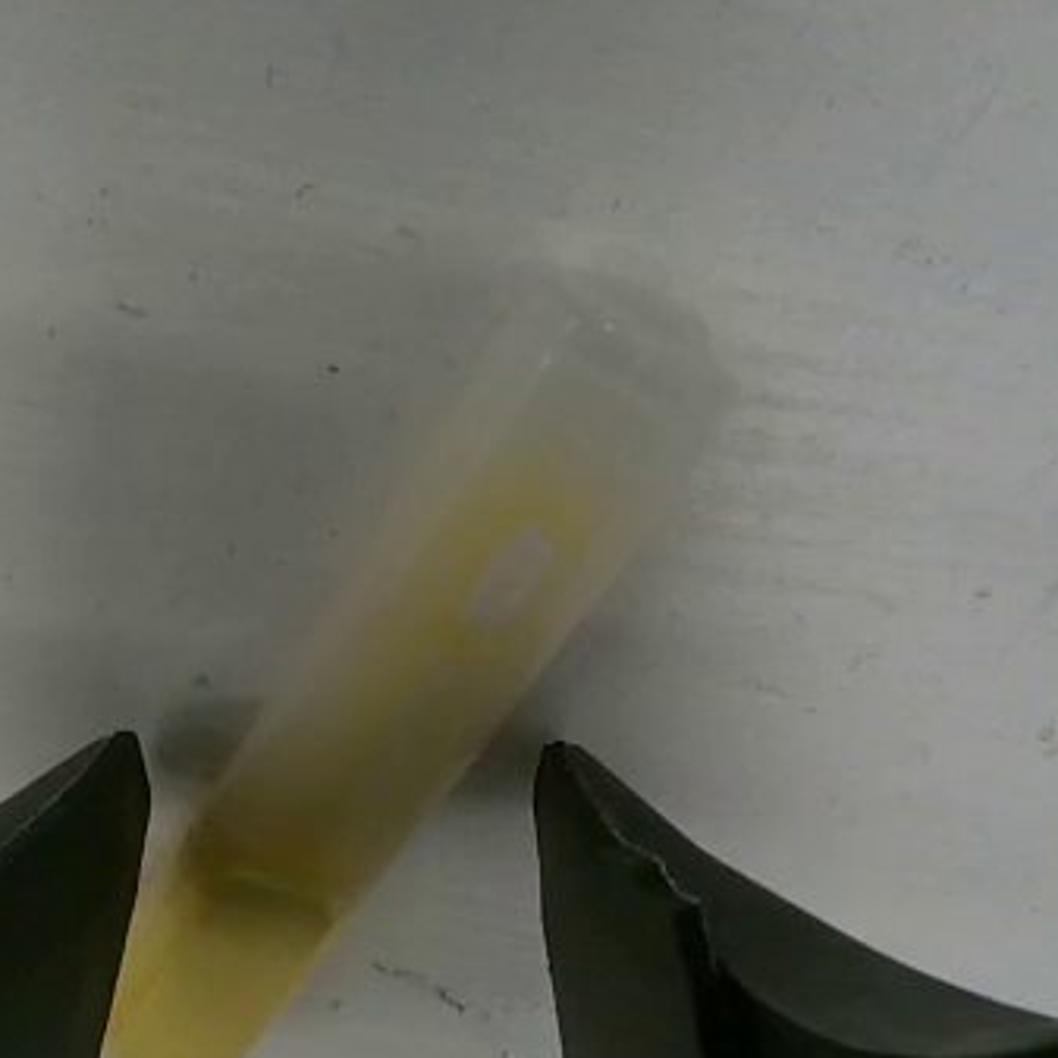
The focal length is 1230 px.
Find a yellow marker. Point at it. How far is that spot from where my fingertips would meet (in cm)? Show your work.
Where the fingertips would meet: pixel (338, 771), depth ≈ 14.9 cm
Yellow marker: pixel (437, 648), depth ≈ 13.0 cm
Forward = object depth − fingertip depth = 13.0 − 14.9 = -1.9 cm
Right of the fingertips ≈ 1.1 cm
Down from the fingertips ≈ -1.5 cm
Straight-line distance = √(forward² + right² + down²) = √((-1.9)² + 1.1² + (-1.5)²) = 2.7 cm
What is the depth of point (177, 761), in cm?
15.5
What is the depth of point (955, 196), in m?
0.115
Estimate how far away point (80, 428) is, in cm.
13.2
